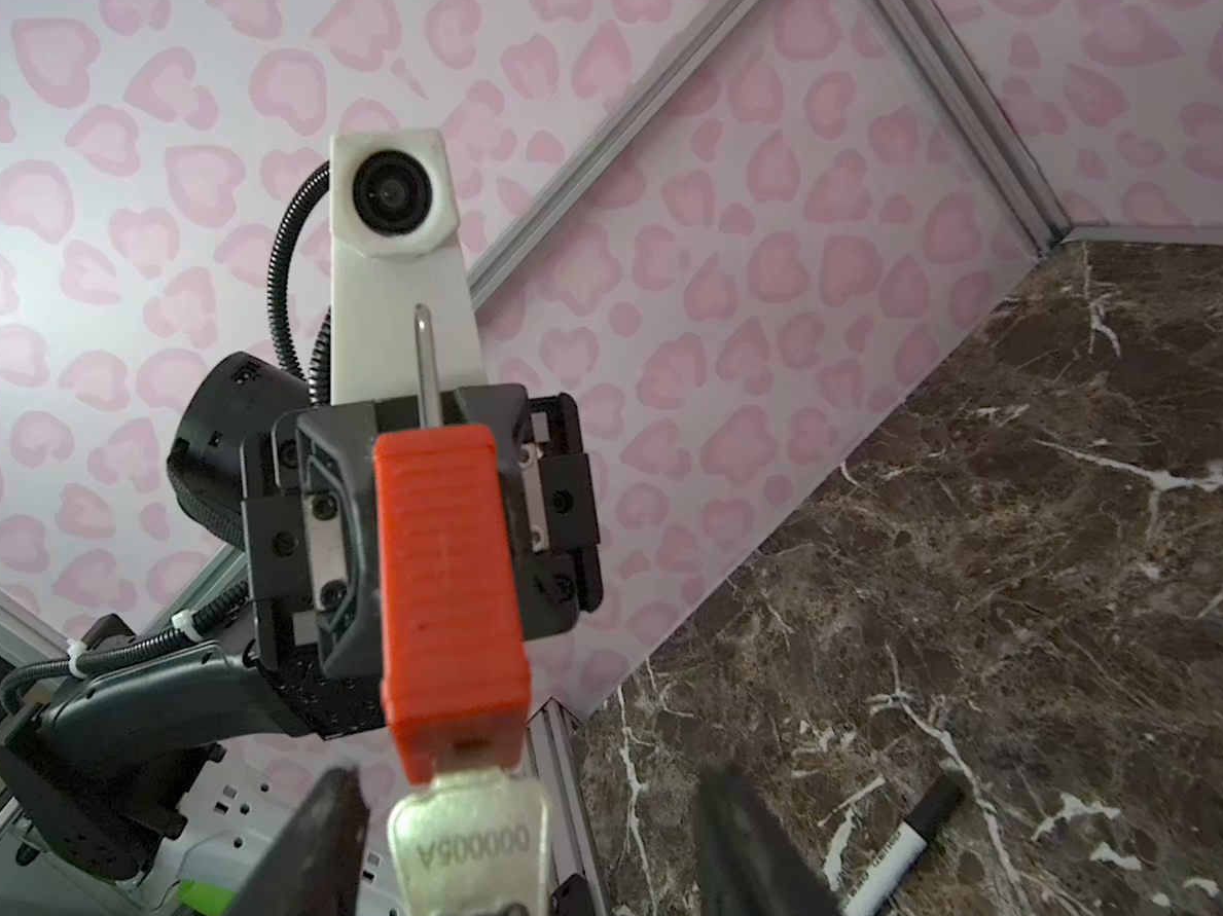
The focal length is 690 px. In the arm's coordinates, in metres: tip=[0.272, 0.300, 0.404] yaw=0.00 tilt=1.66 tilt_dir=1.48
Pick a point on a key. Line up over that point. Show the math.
Key: at (476, 798)
Where the gripper would land: (515, 804)
Error right in the image: about -0.008 m
Error up in the image: about 0.006 m
Image right, in the arm's axes = (cos(yaw), sin(yaw)) = (cos(0.00), sin(0.00)) = (1.000, 0.000)
Image up, in the arm's axes = (-sin(yaw), cos(yaw)) = (0.000, 1.000)
Move = error right * image right + error up * image up = -0.008 * (1.000, 0.000) + 0.006 * (0.000, 1.000) = (-0.008, 0.006) m
New position = tip + move = (0.272, 0.300) + (-0.008, 0.006) = (0.264, 0.306) m
Distance to move = sqrt((-0.008)^2 + 0.006^2) = 0.010 m
Lined up to begin with (within 0.02 m)? 0.010 < 0.02, so yes
